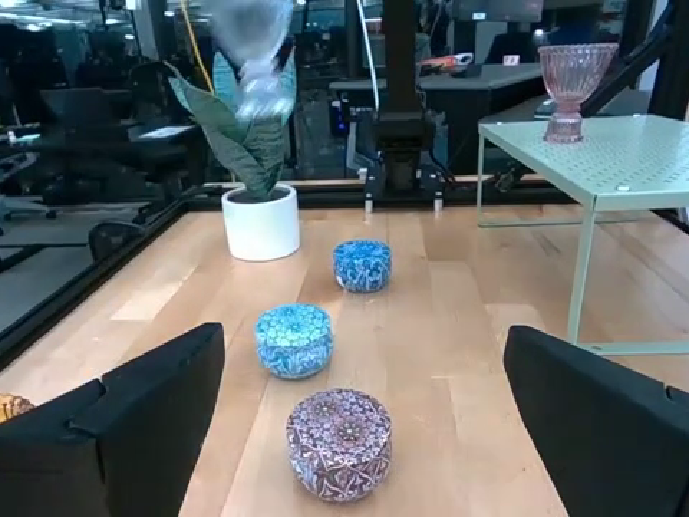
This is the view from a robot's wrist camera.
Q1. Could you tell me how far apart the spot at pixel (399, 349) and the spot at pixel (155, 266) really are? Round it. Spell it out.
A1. Thirty-five centimetres

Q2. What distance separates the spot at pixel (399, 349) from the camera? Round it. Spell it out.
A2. Forty centimetres

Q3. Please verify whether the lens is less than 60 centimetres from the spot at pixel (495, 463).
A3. Yes

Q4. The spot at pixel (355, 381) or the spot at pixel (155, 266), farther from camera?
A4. The spot at pixel (155, 266)

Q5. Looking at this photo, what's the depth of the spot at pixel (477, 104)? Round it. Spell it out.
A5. One hundred ten centimetres

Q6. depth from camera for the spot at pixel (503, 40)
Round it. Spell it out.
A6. One hundred fifty-five centimetres

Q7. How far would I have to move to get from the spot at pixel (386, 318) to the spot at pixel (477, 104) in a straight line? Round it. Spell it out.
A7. Eighty-one centimetres

